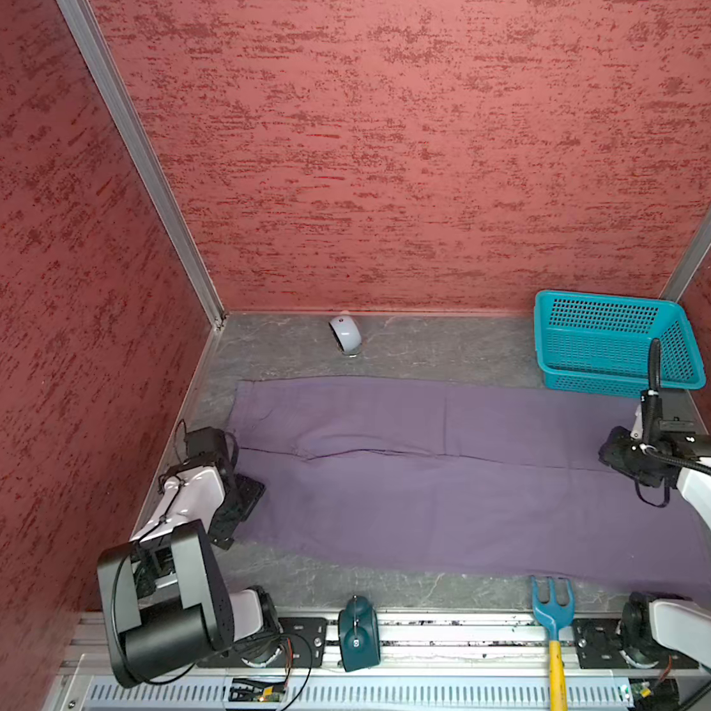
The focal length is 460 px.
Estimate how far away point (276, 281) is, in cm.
119.3
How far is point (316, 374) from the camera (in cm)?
111.1
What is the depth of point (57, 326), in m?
0.719
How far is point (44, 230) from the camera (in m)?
0.696
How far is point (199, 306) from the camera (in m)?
1.209
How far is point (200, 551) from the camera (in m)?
0.443
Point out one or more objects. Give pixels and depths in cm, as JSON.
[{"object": "white egg-shaped timer", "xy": [344, 328], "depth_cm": 108.9}]
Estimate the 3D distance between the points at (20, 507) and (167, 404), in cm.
39.3
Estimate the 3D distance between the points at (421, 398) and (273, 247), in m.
0.505
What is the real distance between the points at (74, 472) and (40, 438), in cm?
9.7
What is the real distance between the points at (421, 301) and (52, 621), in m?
0.962
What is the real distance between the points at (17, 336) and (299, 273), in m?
0.612
